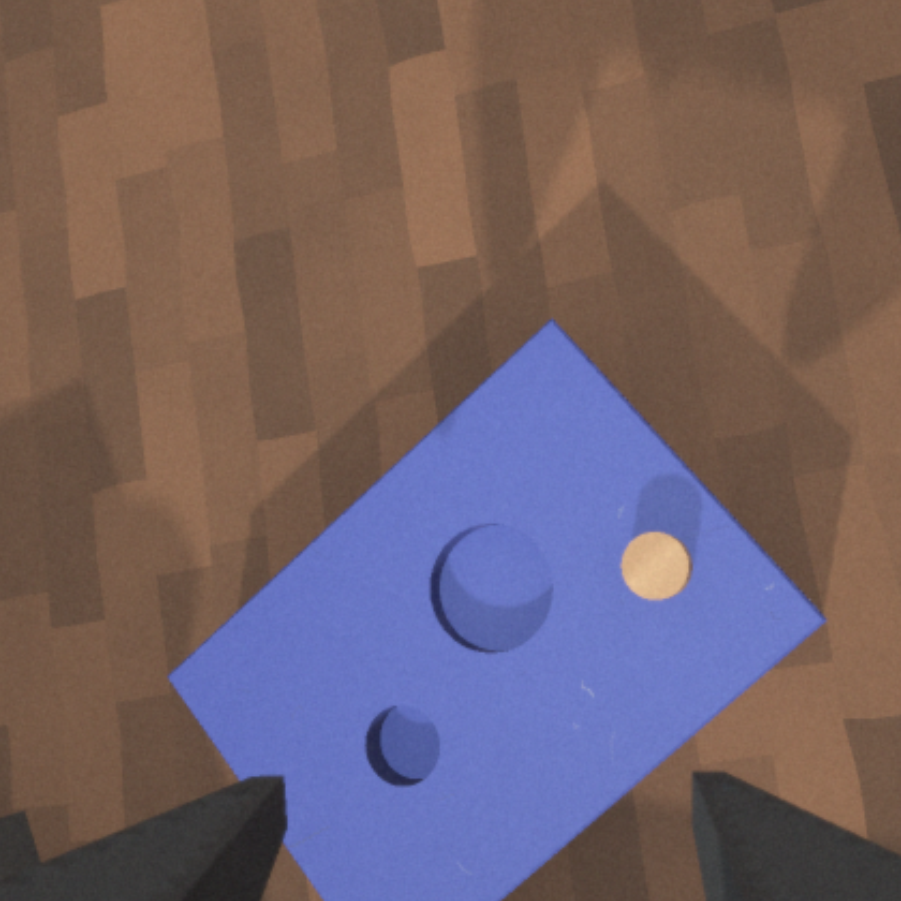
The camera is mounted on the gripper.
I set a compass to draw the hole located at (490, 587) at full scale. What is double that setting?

0.8 in

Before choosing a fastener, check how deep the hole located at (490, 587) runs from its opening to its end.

0.2 in

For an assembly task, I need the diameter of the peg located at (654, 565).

0.4 in

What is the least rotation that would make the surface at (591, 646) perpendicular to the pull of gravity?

0 degrees

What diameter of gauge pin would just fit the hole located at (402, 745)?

0.5 in

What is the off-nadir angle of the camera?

20 degrees

